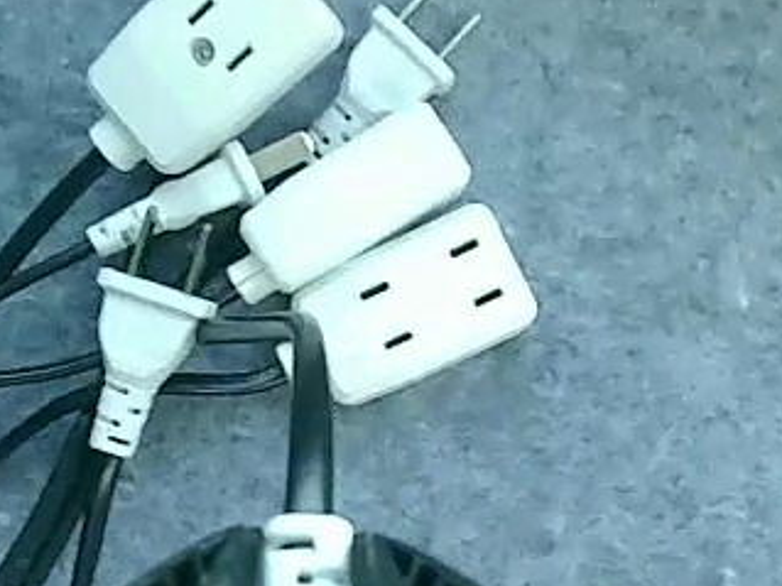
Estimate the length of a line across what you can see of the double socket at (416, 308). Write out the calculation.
Real span ≈ 3.0 cm
Endpoints: (386, 244), (445, 368)
Span in the image = √((445 - 386)² + (368 - 244)²) = 137 px
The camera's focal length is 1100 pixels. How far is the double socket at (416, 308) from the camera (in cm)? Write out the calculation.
Depth = focal length × real span / span in the image = 1100 × 3.0 / 137 = 24.1 cm
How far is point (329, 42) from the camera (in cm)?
23.1
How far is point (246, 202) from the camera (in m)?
0.24
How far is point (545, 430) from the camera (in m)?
0.26
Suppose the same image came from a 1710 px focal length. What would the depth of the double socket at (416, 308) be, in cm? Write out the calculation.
Depth = focal length × real span / span in the image = 1710 × 3.0 / 137 = 37.4 cm
